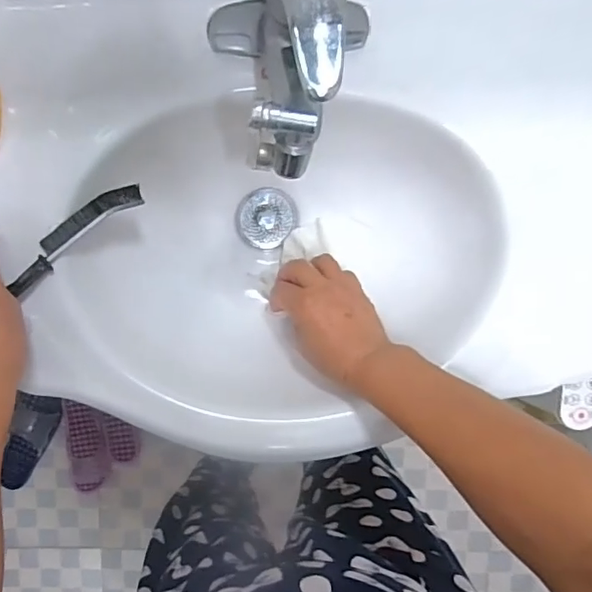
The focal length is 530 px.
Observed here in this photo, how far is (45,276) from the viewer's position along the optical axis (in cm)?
43.1

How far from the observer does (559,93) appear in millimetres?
502

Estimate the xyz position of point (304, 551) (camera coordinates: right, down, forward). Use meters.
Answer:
(0.004, 0.263, 0.535)

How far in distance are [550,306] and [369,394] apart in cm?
18.0

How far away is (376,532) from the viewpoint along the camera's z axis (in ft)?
1.962

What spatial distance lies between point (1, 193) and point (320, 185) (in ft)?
1.015

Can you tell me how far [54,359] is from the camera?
17.00 inches

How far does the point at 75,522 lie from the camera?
113.2cm

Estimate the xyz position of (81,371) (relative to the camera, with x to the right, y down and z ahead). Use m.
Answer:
(-0.197, 0.069, 0.447)

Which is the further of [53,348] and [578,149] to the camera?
[578,149]

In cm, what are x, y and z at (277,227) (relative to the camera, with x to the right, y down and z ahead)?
(-2.7, -7.0, 57.7)

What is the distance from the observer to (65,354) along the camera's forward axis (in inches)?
17.25

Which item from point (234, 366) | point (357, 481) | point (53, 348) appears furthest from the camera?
point (357, 481)

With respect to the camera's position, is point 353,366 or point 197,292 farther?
point 197,292

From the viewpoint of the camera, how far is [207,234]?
21.62 inches

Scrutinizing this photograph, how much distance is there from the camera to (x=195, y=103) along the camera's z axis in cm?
47.2

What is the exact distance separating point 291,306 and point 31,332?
0.768 ft

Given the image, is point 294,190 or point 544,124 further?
point 294,190

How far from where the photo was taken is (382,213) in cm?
55.7

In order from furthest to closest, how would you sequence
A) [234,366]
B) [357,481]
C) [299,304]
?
[357,481], [234,366], [299,304]

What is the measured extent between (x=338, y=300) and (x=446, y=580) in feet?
0.961

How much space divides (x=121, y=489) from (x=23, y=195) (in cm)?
90.5

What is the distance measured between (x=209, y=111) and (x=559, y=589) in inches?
16.88
